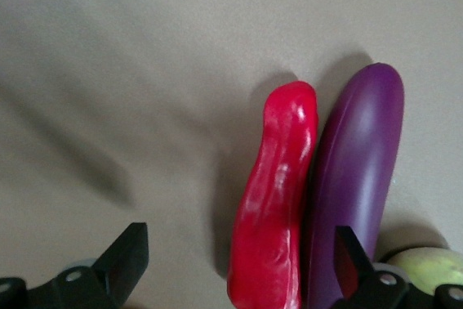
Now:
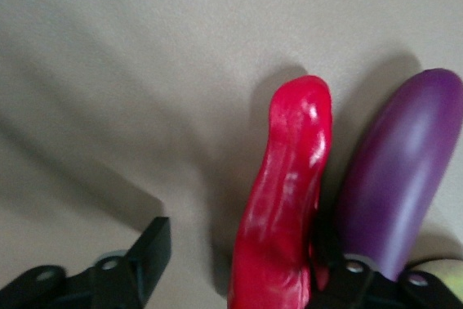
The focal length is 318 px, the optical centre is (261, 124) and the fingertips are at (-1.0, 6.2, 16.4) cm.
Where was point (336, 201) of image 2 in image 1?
[311, 187]
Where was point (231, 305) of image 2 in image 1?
[230, 282]
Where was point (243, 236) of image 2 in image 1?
[240, 220]
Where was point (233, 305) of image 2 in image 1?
[232, 282]
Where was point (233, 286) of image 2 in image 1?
[232, 265]
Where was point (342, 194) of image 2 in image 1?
[316, 181]
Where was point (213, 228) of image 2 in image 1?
[214, 214]
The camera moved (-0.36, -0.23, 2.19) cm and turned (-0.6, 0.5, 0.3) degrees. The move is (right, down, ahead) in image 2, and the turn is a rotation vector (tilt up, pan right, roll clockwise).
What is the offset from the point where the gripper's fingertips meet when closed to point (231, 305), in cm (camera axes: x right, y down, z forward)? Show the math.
Match in image 1: (230, 282)
Lens distortion: small
With the camera's turn undone = (230, 282) rotated by (0.6, -0.5, -0.3) degrees = (228, 278)
Parallax in y = 278 − 305 = -27 px
Pixels from centre = 278 − 124 = 154 px
Depth = (focal length × move down − pixels from centre × move ahead) ÷ parallax = (318 × (-0.23) − 154 × 2.19) ÷ (-27) = (-73.14 − 337.26) ÷ (-27) = -410.4 ÷ (-27) = 15.2 cm
Right of the camera = (x − centre x) × depth ÷ focal length = (231 − 261) × 15.2 ÷ 318 = -1.4 cm
Down from the camera = (y − centre y) × depth ÷ focal length = (305 − 124) × 15.2 ÷ 318 = 8.7 cm
Offset = (right, down, depth) − fingertips = (-1.4, 8.7, 15.2) − (-1.0, 6.2, 16.4) = (-0.4, 2.5, -1.2) cm
Would the fingertips close on that exact spot? no
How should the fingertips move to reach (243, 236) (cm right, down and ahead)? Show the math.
Match in image 1: (240, 220)
Lens distortion: small
With the camera's turn undone = (240, 220) rotated by (0.6, -0.5, -0.3) degrees = (238, 217)
Parallax in y = 217 − 236 = -19 px
Pixels from centre = 217 − 124 = 93 px
Depth = (focal length × move down − pixels from centre × move ahead) ÷ parallax = (318 × (-0.23) − 93 × 2.19) ÷ (-19) = (-73.14 − 203.67) ÷ (-19) = -276.81 ÷ (-19) = 14.6 cm
Right of the camera = (x − centre x) × depth ÷ focal length = (243 − 261) × 14.6 ÷ 318 = -0.8 cm
Down from the camera = (y − centre y) × depth ÷ focal length = (236 − 124) × 14.6 ÷ 318 = 5.1 cm
Offset = (right, down, depth) − fingertips = (-0.8, 5.1, 14.6) − (-1.0, 6.2, 16.4) = (0.2, -1.1, -1.8) cm
Would the fingertips close on that exact spot? maybe
